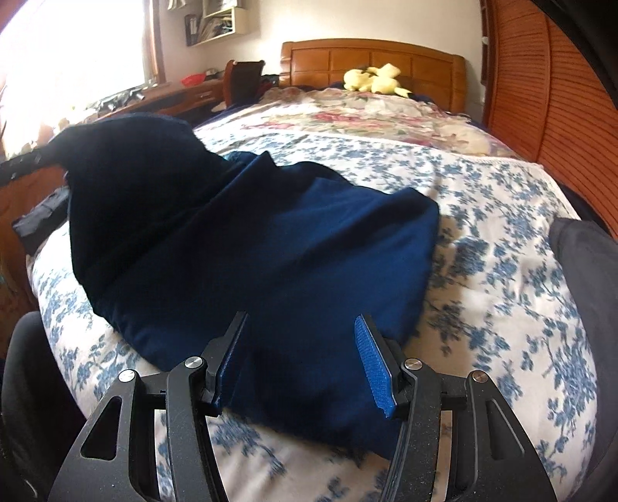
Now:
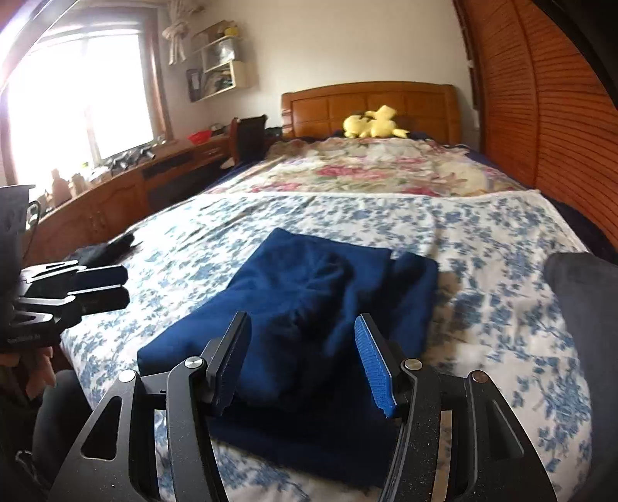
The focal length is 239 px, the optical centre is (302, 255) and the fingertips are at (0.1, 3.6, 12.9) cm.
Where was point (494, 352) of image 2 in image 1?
[502, 303]
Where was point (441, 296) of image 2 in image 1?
[442, 238]
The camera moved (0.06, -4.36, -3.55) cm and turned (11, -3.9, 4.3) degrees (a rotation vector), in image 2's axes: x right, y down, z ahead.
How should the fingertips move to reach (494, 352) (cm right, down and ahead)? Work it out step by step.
Match in image 1: (502, 303)
Lens distortion: too large to triangulate
Estimated depth: about 17.9 cm
Right of the camera: about 20.9 cm
Down from the camera: about 10.5 cm
Offset = (right, down, depth) - fingertips = (20.9, 10.5, 17.9) - (0.1, 3.6, 12.9) = (20.8, 6.9, 5.0) cm
If I closed now, would that point be between the fingertips? no
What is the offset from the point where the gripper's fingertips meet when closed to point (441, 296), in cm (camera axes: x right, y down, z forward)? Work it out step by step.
Match in image 1: (442, 238)
Lens distortion: too large to triangulate
Estimated depth: about 29.0 cm
Right of the camera: about 19.5 cm
Down from the camera: about 5.7 cm
Offset = (right, down, depth) - fingertips = (19.5, 5.7, 29.0) - (0.1, 3.6, 12.9) = (19.4, 2.1, 16.1) cm
If I closed now, would that point be between the fingertips? no
